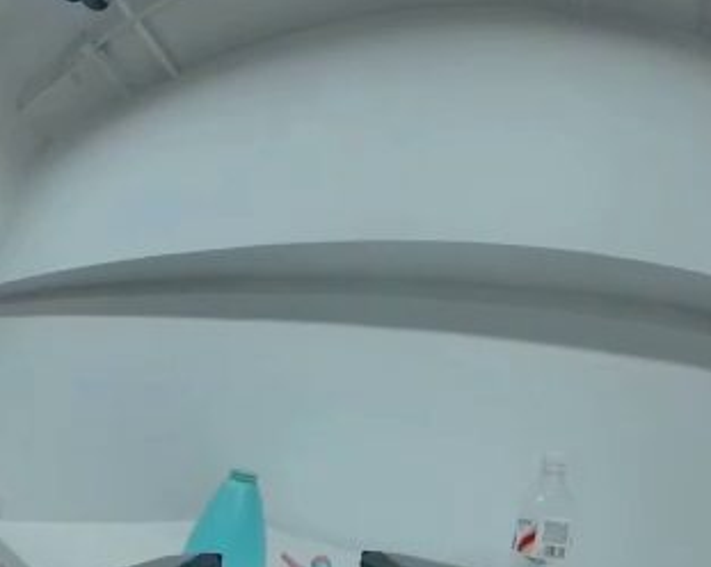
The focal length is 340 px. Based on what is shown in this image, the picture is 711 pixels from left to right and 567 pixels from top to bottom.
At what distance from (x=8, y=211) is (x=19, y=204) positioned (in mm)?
270

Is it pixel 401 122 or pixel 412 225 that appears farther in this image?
pixel 401 122

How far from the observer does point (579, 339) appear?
805 mm

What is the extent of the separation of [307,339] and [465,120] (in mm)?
832

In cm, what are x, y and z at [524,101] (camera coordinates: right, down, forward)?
(54.9, -60.0, 110.4)

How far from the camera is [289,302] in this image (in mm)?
1044

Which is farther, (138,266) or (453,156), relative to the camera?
(138,266)

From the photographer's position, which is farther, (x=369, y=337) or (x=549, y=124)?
(x=549, y=124)

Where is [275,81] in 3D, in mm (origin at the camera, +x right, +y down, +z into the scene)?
(-333, -963, 1578)

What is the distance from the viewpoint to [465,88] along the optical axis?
1197mm

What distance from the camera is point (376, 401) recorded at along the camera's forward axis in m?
0.821

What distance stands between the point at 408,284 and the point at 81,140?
2787mm

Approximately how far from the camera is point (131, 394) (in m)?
1.005

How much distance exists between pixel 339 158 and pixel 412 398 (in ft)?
2.474

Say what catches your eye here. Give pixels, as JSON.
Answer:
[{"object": "clear water bottle", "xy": [542, 522]}, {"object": "container", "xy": [227, 554]}]

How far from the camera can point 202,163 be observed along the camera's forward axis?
1345 millimetres

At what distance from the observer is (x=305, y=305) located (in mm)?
1026

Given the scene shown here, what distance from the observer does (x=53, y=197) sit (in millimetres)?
1812
